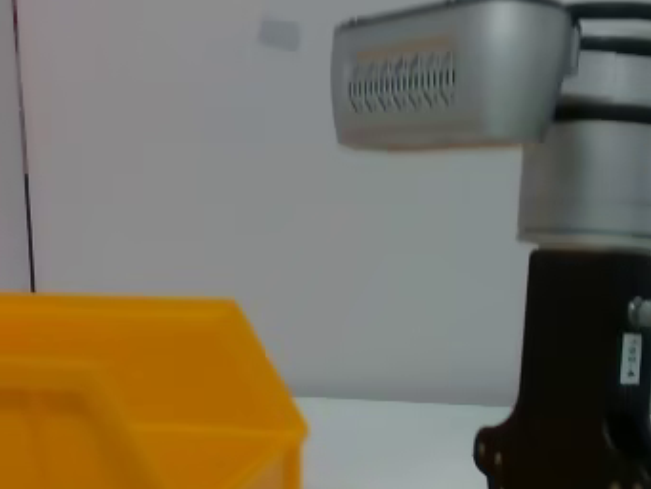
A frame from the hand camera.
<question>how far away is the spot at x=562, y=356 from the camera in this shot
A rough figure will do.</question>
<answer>Looks like 39 centimetres.</answer>
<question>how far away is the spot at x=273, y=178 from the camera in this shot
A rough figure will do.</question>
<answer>Looks like 85 centimetres.</answer>
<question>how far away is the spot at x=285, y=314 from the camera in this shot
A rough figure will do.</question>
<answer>Looks like 86 centimetres.</answer>
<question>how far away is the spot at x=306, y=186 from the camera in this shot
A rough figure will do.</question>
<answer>Looks like 85 centimetres.</answer>
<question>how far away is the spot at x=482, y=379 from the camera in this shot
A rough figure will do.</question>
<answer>Looks like 84 centimetres.</answer>
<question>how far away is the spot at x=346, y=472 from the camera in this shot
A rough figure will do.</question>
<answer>Looks like 67 centimetres.</answer>
